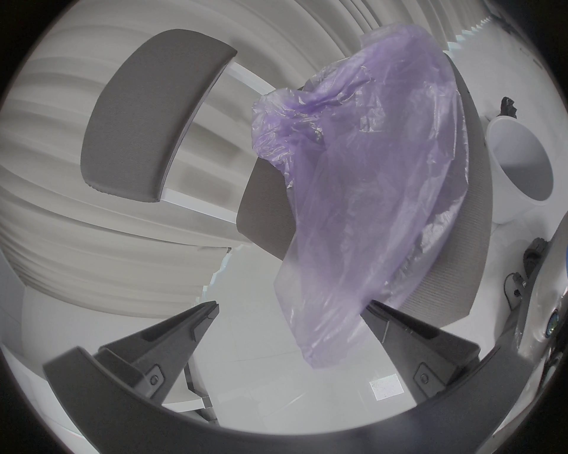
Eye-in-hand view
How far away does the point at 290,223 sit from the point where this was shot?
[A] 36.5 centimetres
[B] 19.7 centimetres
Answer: B
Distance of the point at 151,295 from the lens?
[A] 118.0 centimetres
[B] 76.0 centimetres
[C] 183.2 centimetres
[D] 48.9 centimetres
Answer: A
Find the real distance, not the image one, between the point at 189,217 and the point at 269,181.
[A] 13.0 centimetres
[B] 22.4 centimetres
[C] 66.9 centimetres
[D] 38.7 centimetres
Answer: C
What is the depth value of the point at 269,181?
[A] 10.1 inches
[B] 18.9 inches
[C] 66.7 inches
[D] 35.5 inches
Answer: A
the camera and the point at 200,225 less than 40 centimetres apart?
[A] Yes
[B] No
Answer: B
